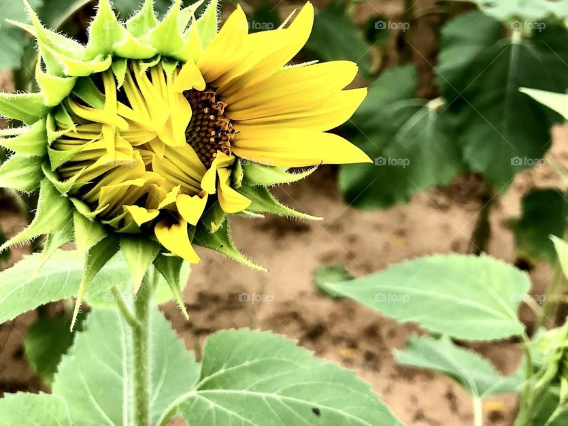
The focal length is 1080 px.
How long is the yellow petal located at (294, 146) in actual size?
4.6 cm.
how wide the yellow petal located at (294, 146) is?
1.2 cm.
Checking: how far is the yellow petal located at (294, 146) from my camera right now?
35.9 cm.
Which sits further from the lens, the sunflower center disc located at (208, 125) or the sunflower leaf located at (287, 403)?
The sunflower leaf.
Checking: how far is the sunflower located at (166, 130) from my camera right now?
35.0 cm.
